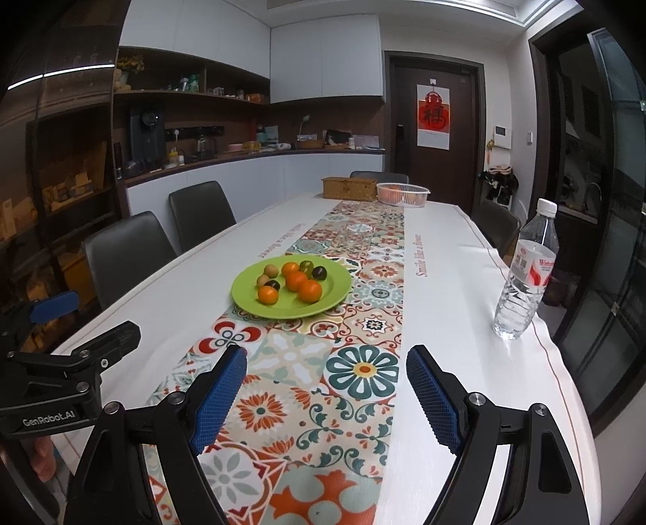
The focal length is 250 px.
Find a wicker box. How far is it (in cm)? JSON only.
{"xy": [342, 188], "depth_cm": 114.1}
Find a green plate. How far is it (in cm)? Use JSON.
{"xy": [337, 285], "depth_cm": 44.5}
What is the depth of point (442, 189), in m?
2.223
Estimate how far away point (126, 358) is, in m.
0.283
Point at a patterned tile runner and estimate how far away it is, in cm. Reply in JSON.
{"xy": [299, 452], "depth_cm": 19.8}
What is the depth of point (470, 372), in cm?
27.3
